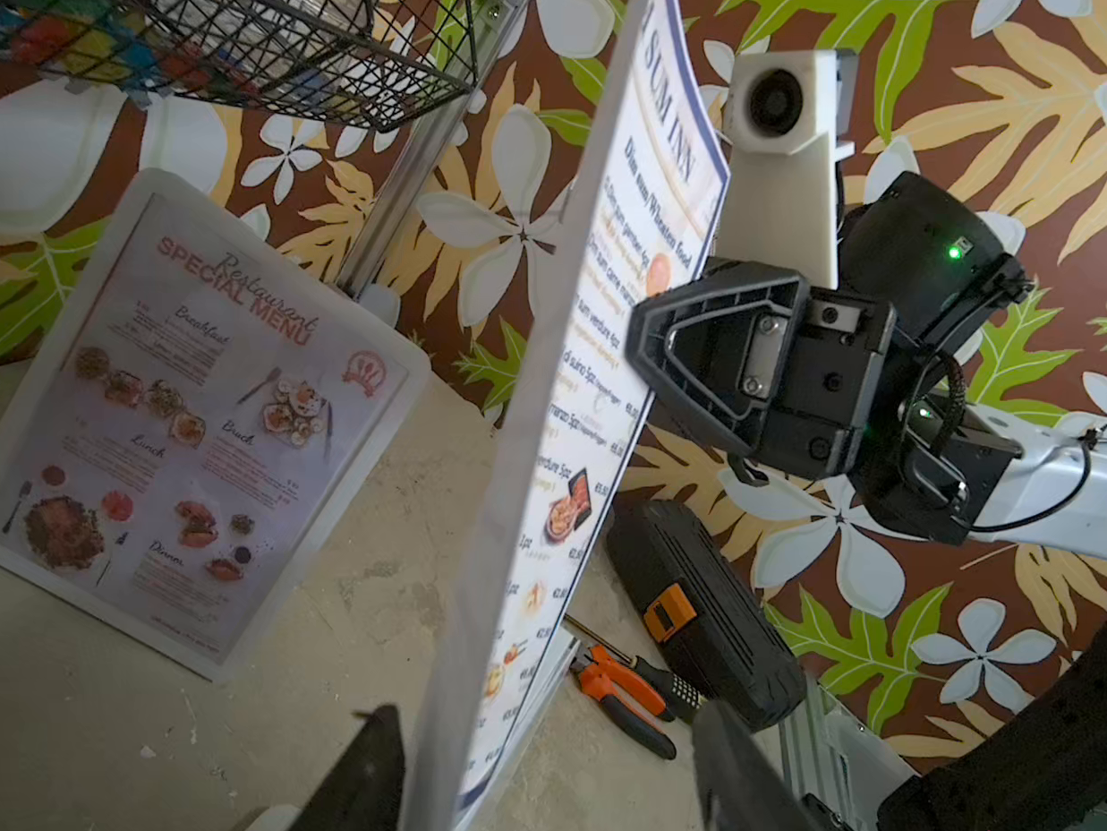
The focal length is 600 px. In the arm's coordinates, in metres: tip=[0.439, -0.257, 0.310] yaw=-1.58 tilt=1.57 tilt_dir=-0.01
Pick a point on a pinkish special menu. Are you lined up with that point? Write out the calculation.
Pinkish special menu: at (188, 420)
Going straight down, the gripper lands: below the picture
Gap right in the picture ≈ -0.125 m
Gap up in the picture ≈ 0.216 m
Picture right, in the arm's axes = (cos(yaw), sin(yaw)) = (cos(-1.58), sin(-1.58)) = (-0.009, -1.000)
Picture up, in the arm's axes = (-sin(yaw), cos(yaw)) = (1.000, -0.009)
Move = gap right * picture right + gap up * picture up = -0.125 * (-0.009, -1.000) + 0.216 * (1.000, -0.009) = (0.217, 0.123) m
Goal = tip + move = (0.439, -0.257) + (0.217, 0.123) = (0.656, -0.134) m
Distance to move = sqrt(0.217^2 + 0.123^2) = 0.249 m
Lined up (within 0.02 m)? 0.249 >= 0.02, so no
